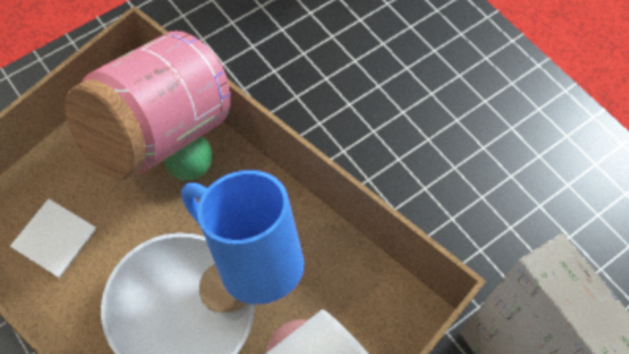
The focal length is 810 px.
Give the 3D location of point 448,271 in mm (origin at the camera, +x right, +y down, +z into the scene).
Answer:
(103, 72, 646)

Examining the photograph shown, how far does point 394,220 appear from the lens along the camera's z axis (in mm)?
648

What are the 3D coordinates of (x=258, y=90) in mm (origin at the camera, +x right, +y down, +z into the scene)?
(-53, -82, 771)

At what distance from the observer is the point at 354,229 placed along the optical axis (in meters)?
0.712

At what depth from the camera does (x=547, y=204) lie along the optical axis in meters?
0.740

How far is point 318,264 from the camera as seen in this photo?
0.695m

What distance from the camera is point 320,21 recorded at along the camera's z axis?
812mm

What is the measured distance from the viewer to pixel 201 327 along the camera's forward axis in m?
0.660

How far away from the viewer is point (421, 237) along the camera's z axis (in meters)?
0.638

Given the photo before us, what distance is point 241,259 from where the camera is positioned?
571 mm

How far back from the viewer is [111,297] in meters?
0.647
